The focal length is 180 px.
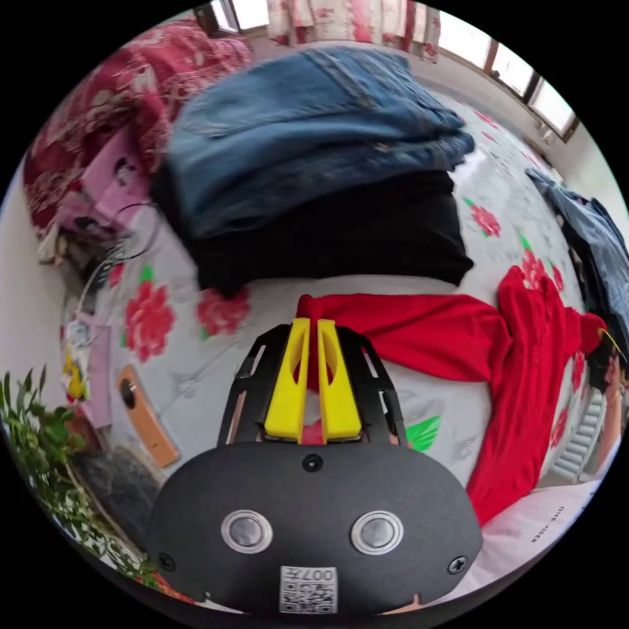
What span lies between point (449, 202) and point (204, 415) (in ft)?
1.37

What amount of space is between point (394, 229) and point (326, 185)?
95 mm

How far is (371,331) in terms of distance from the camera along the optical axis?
20.6 cm

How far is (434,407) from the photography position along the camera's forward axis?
0.615 feet

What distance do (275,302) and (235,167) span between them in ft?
0.49

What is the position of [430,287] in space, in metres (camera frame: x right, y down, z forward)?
(0.149, -0.041, 0.211)

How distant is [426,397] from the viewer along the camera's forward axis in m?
0.19

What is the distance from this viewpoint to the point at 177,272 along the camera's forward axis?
0.23 m

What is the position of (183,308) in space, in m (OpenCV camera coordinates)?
(-0.189, -0.015, 0.223)

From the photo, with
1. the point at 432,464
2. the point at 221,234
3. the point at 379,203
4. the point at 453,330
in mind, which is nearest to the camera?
the point at 432,464

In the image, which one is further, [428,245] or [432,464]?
[428,245]

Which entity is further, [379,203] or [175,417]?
[175,417]

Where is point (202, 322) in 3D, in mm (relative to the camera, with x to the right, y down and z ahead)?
(-152, 4, 218)

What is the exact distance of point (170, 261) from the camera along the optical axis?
23.6 centimetres

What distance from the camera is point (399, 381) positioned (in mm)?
196

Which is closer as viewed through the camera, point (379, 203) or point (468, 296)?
point (379, 203)

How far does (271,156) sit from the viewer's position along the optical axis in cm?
8.8

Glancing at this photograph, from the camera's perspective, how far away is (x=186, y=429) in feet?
0.65

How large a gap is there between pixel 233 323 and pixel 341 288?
0.14 meters

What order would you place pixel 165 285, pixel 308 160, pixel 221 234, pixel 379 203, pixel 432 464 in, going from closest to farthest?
pixel 432 464, pixel 308 160, pixel 221 234, pixel 379 203, pixel 165 285

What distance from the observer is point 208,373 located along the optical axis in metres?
0.21

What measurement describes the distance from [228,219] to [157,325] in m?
0.23

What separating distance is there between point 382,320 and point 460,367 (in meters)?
0.12
